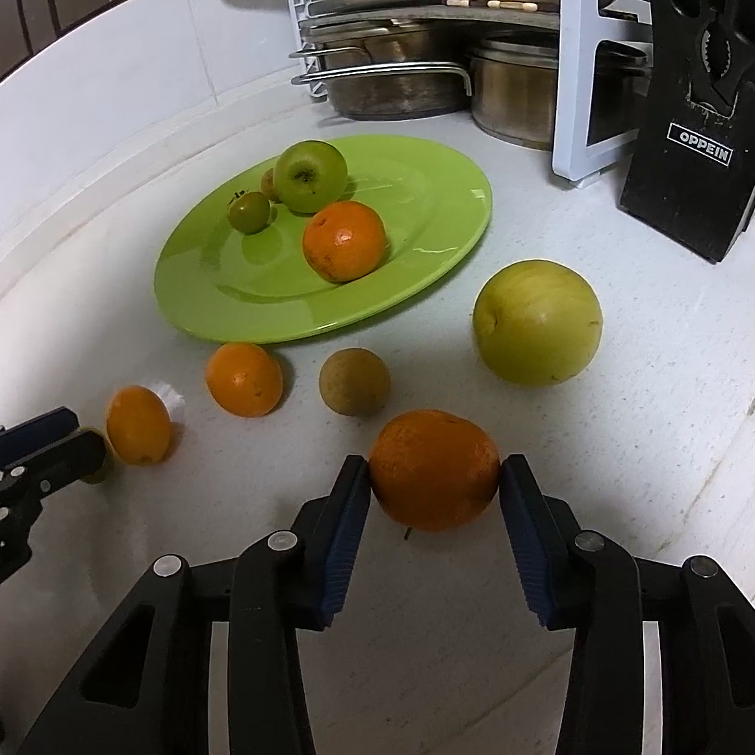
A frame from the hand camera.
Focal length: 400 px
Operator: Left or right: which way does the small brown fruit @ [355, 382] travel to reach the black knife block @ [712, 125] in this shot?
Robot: right
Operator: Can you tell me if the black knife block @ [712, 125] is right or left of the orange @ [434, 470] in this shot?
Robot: right
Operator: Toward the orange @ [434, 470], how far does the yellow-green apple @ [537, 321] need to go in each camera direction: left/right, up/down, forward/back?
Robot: left by 3.5 cm, then down by 4.3 cm, then back by 2.7 cm
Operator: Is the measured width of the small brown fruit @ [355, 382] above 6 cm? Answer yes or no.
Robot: no
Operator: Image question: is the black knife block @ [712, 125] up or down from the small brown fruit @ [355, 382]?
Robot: up
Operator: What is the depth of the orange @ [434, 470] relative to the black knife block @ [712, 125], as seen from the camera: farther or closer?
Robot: closer
